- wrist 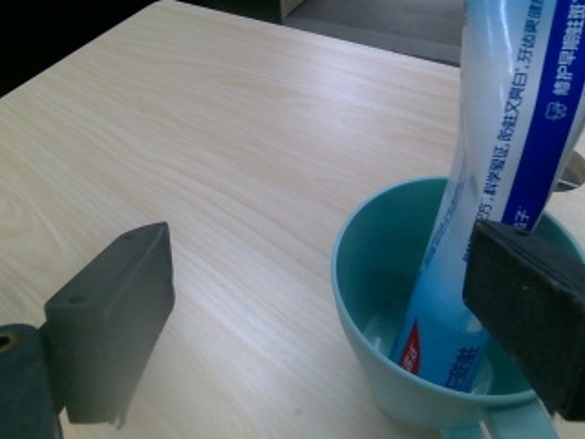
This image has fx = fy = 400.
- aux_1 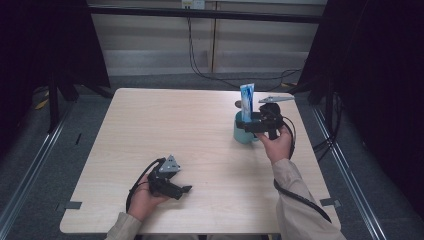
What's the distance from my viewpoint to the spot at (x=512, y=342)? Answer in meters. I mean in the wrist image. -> The spot at (x=512, y=342) sits about 0.080 m away.
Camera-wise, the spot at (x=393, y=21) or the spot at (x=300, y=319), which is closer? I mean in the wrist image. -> Should be the spot at (x=300, y=319).
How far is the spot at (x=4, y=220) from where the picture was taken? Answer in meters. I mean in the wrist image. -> It's about 0.340 m away.
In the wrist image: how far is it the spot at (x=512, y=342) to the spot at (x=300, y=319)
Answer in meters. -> 0.174 m or so.
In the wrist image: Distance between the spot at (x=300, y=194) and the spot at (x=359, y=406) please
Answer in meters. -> Looks like 0.155 m.
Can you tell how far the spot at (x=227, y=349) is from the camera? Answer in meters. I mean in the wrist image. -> 0.239 m or so.
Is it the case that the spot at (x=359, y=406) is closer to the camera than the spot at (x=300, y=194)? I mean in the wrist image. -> Yes
